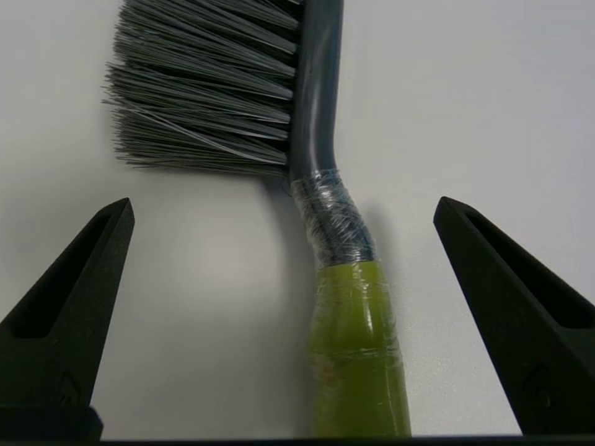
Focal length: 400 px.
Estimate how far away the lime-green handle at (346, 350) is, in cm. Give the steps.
Actual size ≈ 2.6 cm
Edges: (309, 353), (398, 348)
Size in the image = √((398 - 309)² + (353 - 348)²) = 89 px
Depth = focal length · actual size / size in the image = 400 · 2.6 / 89 = 11.7 cm
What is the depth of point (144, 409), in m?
0.14
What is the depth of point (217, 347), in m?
0.14
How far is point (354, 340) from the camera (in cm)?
11.5
